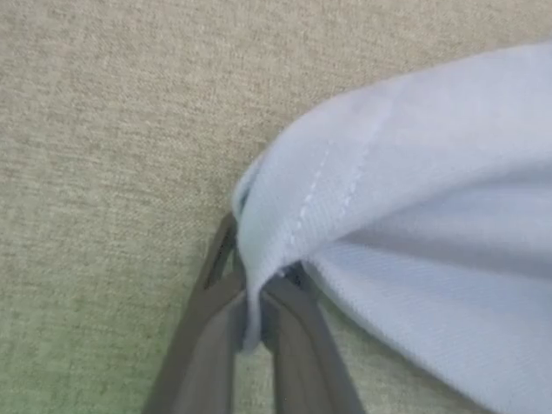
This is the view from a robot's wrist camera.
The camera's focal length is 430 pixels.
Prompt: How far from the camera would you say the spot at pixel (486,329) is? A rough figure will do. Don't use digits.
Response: twelve centimetres

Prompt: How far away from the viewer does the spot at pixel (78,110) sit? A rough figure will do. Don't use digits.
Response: eleven centimetres

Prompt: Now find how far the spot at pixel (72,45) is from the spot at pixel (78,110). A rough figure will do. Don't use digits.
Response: two centimetres

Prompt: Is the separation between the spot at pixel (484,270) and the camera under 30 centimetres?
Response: yes

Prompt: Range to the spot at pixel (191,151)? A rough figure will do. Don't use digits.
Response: twelve centimetres

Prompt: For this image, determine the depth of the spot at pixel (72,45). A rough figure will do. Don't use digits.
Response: twelve centimetres

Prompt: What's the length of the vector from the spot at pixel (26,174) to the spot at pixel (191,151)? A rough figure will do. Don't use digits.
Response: four centimetres

